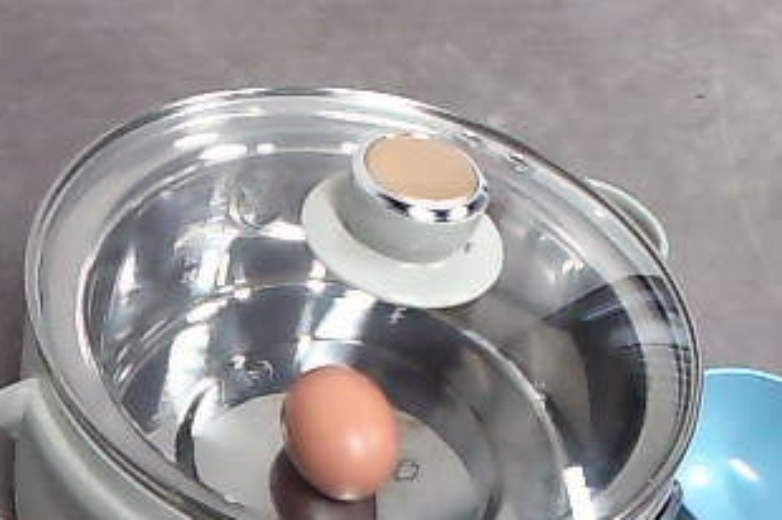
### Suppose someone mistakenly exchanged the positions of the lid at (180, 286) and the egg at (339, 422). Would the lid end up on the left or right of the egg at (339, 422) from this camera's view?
Right

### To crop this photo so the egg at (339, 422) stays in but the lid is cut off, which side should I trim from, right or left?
Left

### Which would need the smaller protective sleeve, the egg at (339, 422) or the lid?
The egg

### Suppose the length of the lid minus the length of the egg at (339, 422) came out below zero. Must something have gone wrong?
Yes

